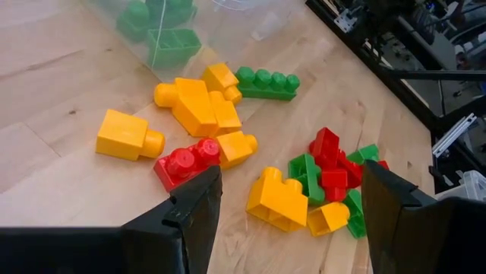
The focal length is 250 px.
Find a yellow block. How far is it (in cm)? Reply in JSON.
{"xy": [127, 140], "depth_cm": 22.6}
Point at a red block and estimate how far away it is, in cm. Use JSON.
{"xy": [178, 167], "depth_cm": 23.8}
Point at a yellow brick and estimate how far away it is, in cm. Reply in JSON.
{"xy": [238, 144], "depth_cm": 29.4}
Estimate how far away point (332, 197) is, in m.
0.325
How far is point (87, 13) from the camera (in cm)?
30.8
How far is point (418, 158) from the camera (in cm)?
60.8
